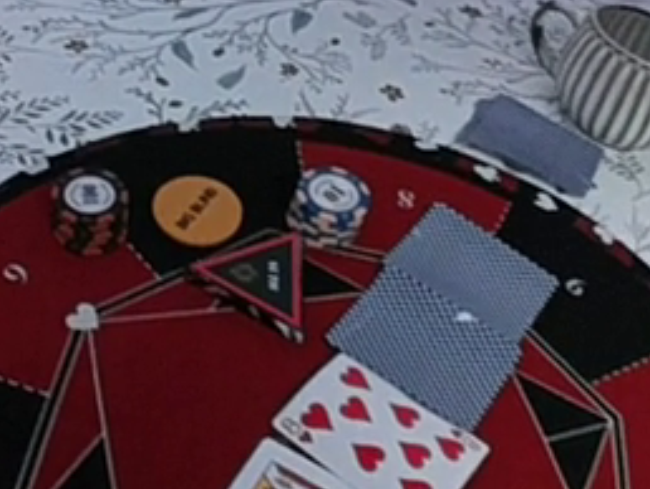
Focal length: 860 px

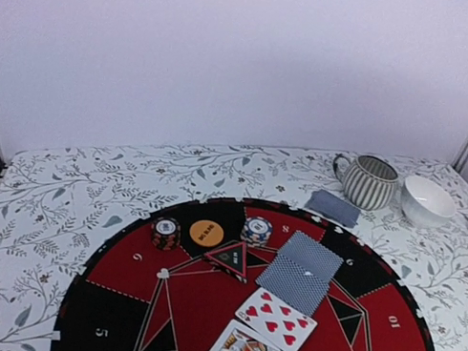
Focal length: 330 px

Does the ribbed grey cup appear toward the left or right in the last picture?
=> right
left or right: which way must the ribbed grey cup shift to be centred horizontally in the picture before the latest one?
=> left
